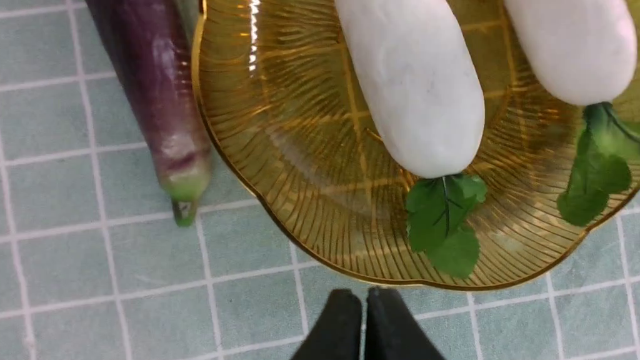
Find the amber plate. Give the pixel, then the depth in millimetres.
(275, 115), 315 millimeters

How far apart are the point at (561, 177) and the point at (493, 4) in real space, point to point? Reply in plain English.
The distance is about 108 millimeters.

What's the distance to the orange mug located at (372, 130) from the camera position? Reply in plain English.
I'd need a view that shows the orange mug, and this one doesn't.

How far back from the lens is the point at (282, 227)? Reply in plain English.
I'd say 278 millimeters.

